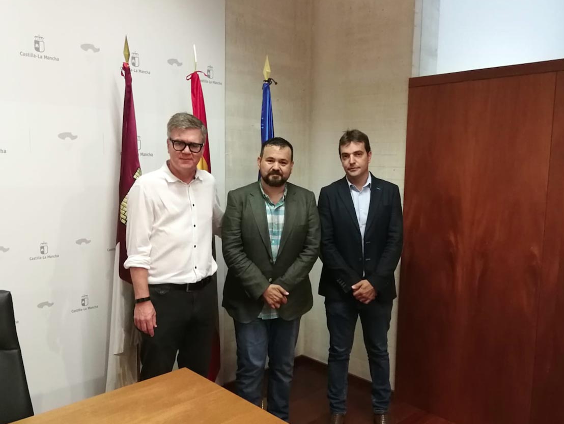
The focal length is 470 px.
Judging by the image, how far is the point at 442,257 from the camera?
111 inches

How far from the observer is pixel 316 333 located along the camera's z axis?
3635 mm

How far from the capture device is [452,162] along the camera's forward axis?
275cm

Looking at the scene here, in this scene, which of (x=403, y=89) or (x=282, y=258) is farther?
(x=403, y=89)

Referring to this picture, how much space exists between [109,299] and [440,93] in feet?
7.31

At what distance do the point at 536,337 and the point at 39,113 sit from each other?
2.77 m

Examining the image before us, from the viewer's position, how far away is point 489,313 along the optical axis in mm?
2651

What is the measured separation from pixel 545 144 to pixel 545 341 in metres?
1.03

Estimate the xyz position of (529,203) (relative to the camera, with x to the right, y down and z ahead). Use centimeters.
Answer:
(131, -4, 247)

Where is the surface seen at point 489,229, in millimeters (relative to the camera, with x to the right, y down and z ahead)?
(1163, 97, 2624)

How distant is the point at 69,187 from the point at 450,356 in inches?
92.8

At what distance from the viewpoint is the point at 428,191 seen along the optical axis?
2.86 meters

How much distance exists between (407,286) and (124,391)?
2.00 meters

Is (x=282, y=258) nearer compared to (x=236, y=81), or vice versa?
(x=282, y=258)

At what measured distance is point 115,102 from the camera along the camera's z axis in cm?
253

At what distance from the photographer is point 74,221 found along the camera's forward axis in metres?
2.43

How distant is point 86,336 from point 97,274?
1.11 ft

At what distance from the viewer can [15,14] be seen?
2179mm

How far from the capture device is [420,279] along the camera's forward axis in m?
2.94

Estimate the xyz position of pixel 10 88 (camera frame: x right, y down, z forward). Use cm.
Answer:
(-124, -57, 219)

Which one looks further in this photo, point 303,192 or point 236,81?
point 236,81
